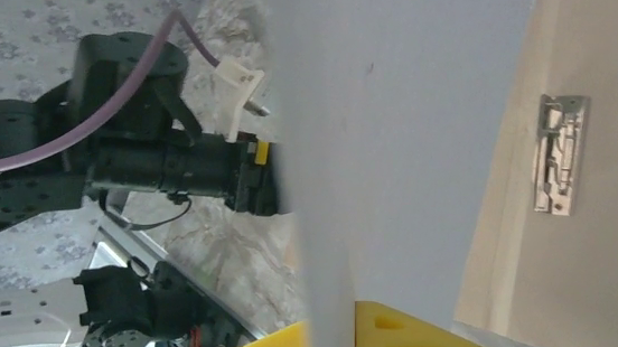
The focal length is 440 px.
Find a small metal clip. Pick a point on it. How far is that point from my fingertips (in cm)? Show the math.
Where the fingertips would meet: pixel (354, 326), depth ≈ 9.3 cm
Small metal clip: pixel (563, 114), depth ≈ 36.7 cm
Ahead = object depth - fingertip depth = 36.7 - 9.3 = 27.4 cm
Right of the fingertips ≈ 17.9 cm
Down from the fingertips ≈ -7.4 cm
Total distance = √(ahead² + right² + down²) = √(27.4² + 17.9² + (-7.4)²) = 33.6 cm
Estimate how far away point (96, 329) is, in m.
0.452
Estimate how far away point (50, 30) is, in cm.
64.1
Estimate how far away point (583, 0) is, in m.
0.379
